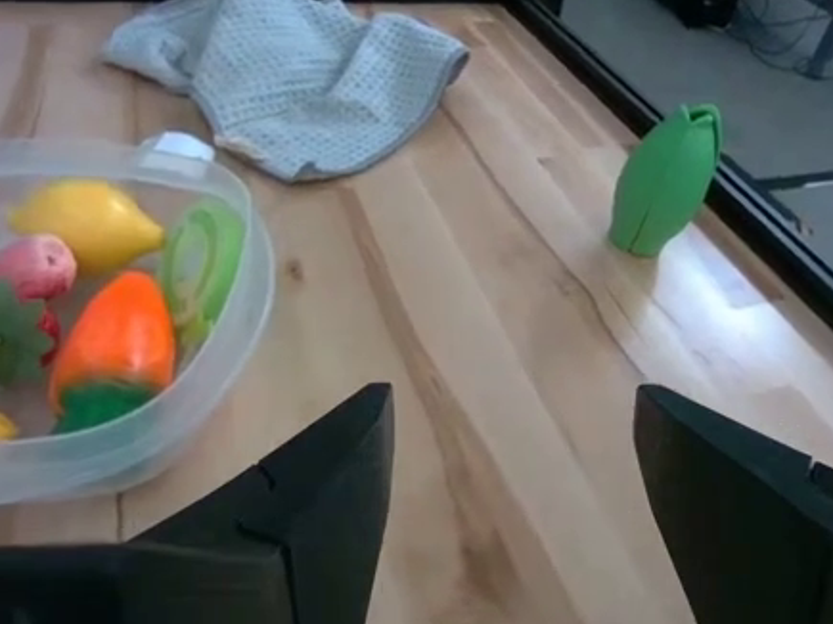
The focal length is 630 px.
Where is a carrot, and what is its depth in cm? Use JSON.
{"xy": [119, 347], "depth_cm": 22.2}
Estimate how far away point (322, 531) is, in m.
0.067
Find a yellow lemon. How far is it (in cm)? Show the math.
Position in the image: (81, 211)
Edges: (71, 251), (112, 184)
Size in the image = √((112 − 71)² + (251 − 184)²) = 79 px
Physical size ≈ 3.6 cm
Depth = focal length × physical size ÷ size in the image = 630 × 3.6 ÷ 79 = 28.7 cm
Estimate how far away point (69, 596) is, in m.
0.035
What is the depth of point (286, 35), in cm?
45.5
